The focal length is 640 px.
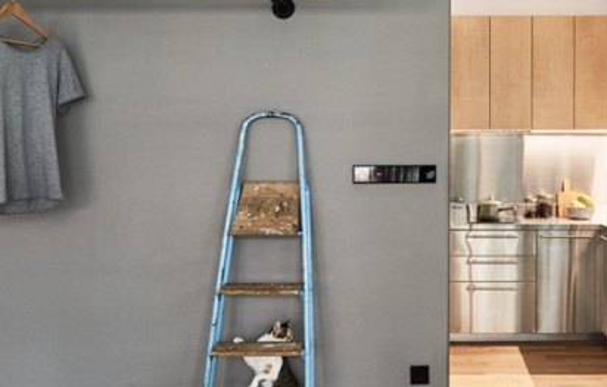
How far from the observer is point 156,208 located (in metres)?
3.08

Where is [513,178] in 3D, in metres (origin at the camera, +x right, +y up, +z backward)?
(1.67, 0.11, -4.85)

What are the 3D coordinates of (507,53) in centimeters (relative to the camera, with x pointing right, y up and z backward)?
(153, 105, -454)

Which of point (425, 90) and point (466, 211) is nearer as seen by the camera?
point (425, 90)

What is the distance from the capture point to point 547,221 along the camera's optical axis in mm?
4332

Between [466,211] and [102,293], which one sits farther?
[466,211]

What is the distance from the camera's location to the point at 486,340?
176 inches

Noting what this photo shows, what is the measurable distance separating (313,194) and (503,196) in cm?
248

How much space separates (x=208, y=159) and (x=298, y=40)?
662mm

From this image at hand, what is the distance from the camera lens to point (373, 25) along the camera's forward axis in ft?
9.23

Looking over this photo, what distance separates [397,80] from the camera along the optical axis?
2.81m

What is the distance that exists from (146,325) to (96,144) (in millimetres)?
830

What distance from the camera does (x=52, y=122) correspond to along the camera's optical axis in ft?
9.65

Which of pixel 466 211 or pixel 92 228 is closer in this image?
pixel 92 228

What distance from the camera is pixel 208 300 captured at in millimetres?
3051

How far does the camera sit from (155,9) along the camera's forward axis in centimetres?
302

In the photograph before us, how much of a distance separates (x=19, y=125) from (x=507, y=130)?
10.4ft

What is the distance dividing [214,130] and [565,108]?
2.76 metres

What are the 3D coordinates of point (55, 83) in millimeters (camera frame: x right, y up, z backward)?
(-992, 477, -2984)

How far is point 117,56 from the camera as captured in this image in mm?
3067

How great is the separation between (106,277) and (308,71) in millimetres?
1271
